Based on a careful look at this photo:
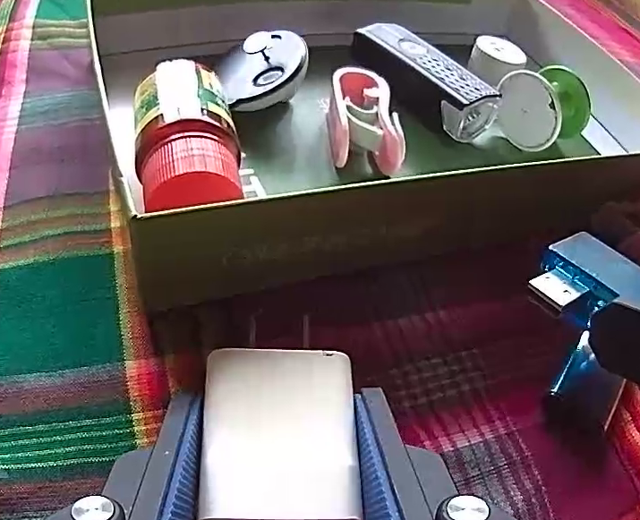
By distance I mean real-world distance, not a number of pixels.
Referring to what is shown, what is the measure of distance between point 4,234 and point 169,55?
115 mm

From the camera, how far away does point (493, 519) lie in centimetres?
7.6

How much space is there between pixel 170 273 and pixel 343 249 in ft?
0.15

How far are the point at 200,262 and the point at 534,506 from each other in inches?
4.10

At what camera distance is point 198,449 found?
4.09 inches

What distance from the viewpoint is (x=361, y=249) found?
0.496 feet

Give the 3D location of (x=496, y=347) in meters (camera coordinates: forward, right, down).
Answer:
(0.154, 0.052, 0.025)

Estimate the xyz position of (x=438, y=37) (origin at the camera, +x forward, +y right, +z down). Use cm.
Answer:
(27.7, 6.5, -12.0)

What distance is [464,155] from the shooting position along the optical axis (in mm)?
210

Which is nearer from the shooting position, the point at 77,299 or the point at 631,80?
the point at 77,299

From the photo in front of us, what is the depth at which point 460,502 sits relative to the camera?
80 millimetres

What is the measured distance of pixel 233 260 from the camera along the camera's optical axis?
0.13m

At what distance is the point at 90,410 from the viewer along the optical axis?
0.12 metres

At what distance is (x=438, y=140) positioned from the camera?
212mm

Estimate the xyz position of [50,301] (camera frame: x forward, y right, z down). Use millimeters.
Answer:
(138, -73, 11)

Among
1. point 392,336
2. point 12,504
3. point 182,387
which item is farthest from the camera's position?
point 392,336

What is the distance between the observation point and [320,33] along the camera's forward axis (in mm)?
251

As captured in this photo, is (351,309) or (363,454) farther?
(351,309)

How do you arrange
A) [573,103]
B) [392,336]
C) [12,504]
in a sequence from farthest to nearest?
[573,103] → [392,336] → [12,504]

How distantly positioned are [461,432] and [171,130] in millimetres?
112

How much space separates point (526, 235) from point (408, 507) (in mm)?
129

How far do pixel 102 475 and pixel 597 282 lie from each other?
128 mm

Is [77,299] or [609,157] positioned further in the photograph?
[609,157]
